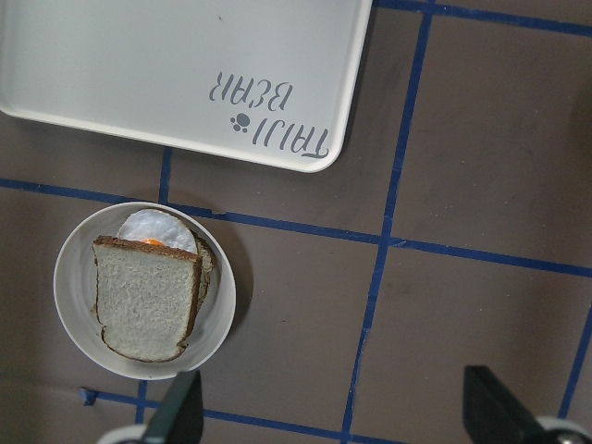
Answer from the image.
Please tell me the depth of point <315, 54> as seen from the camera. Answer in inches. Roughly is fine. around 17 in
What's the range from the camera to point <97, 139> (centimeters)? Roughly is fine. around 46 cm
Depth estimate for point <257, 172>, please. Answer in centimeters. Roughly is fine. around 46 cm
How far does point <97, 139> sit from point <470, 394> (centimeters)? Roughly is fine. around 45 cm
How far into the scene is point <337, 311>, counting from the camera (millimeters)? around 477 mm
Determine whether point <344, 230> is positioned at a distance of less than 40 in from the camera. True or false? true
